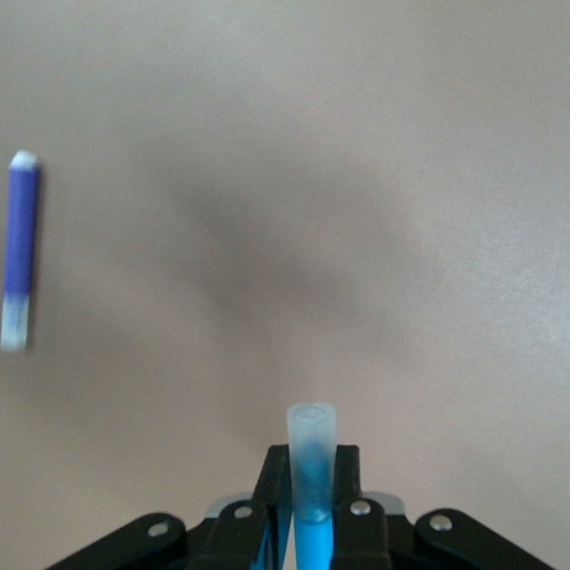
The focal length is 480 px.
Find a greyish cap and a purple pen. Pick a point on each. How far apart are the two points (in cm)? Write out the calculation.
Greyish cap: pixel (310, 476), depth ≈ 14.3 cm
Purple pen: pixel (20, 247), depth ≈ 32.1 cm
Offset in the image plane ≈ 22.8 cm
Depth offset = 32.1 - 14.3 = 17.8 cm
Distance = √(offset in the image plane² + depth offset²) = √(22.8² + 17.8²) = 28.9 cm
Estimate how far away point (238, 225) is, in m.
0.309
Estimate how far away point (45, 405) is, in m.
0.347
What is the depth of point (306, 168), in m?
0.298
